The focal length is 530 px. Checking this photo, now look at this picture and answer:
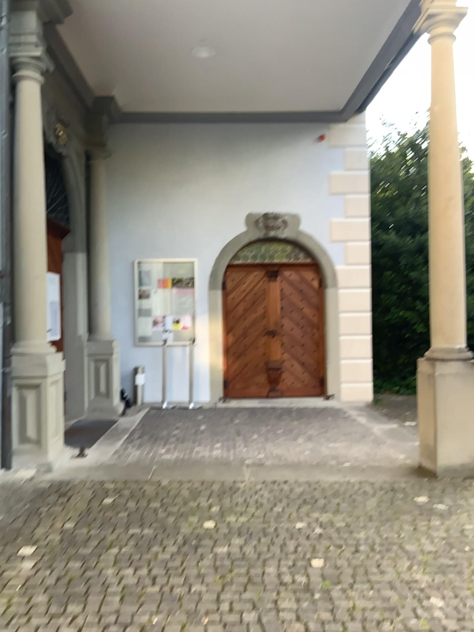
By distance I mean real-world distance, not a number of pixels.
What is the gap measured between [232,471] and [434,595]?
2.35 metres

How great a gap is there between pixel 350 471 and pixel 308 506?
96 cm

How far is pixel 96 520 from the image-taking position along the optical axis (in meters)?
3.60

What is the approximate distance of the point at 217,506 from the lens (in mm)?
3934

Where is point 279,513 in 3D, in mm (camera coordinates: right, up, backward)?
(310, -1471, -3799)

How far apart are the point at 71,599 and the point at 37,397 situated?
2.34m

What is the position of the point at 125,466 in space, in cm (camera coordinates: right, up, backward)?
(-100, -143, -481)

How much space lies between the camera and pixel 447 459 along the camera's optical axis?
13.9 feet

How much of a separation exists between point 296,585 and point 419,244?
3.08 meters

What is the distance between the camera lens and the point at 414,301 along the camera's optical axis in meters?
4.74

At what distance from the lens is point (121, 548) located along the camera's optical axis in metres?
3.17

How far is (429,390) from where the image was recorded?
13.7 feet

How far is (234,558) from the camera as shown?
307cm

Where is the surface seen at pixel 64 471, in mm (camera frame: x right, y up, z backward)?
(-1482, -1402, -4555)

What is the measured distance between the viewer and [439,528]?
3.56 m

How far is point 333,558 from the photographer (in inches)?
121
